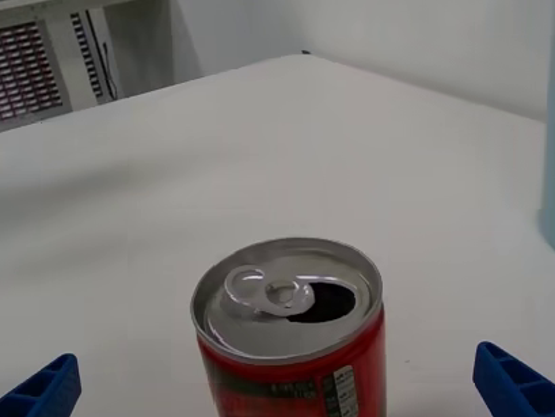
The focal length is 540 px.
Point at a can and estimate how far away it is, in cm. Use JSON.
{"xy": [299, 413], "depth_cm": 13.4}
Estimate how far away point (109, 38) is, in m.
2.672
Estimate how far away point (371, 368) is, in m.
0.137
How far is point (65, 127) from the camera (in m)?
0.678
